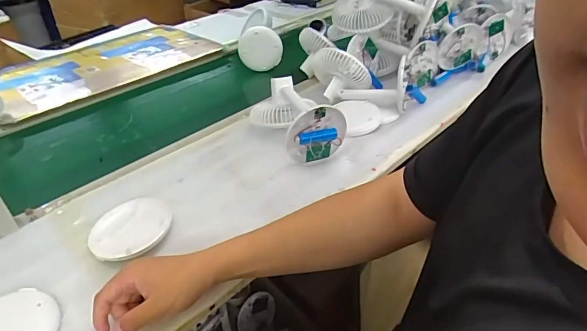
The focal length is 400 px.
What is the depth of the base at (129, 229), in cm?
56.3
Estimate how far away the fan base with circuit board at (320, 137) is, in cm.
66.2
